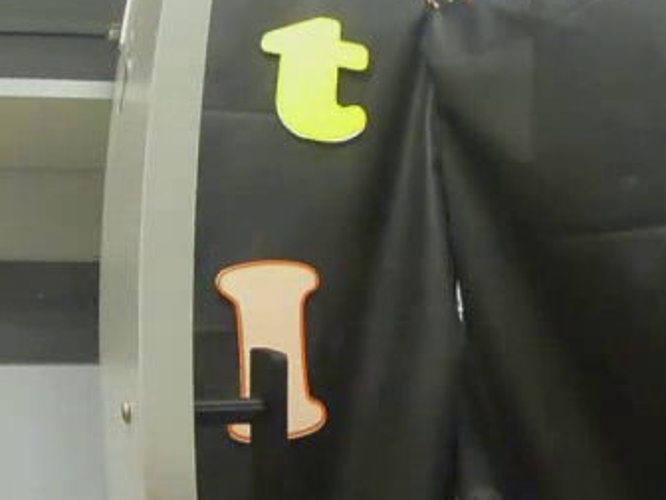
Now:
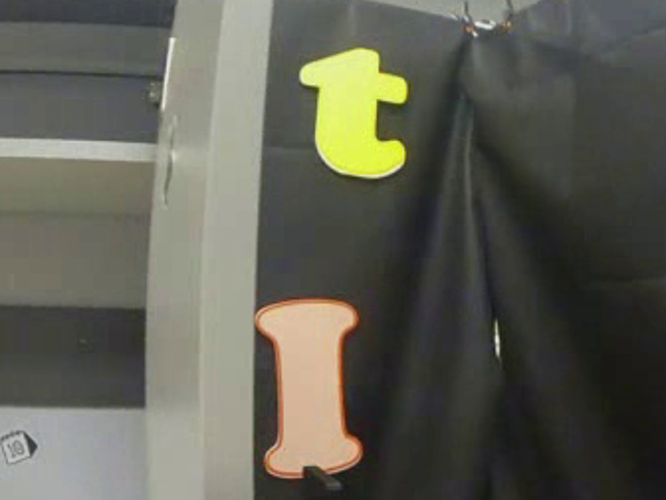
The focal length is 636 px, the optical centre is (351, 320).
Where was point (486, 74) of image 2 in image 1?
[447, 42]
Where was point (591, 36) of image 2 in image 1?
[550, 1]
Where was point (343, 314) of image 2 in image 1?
[304, 276]
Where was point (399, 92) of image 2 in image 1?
[360, 59]
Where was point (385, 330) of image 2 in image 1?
[347, 293]
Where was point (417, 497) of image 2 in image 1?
[382, 462]
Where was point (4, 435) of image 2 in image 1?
out of view
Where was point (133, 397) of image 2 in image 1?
[88, 352]
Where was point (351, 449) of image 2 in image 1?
[315, 413]
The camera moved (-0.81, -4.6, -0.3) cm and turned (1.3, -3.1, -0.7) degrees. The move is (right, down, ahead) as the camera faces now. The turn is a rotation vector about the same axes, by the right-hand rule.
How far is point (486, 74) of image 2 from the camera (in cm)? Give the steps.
In image 1: (447, 42)
Lens distortion: too large to triangulate
Depth by eye ≈ 113.5 cm
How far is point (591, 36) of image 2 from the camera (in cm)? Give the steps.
In image 1: (550, 1)
Lens distortion: too large to triangulate
Depth by eye ≈ 89.7 cm
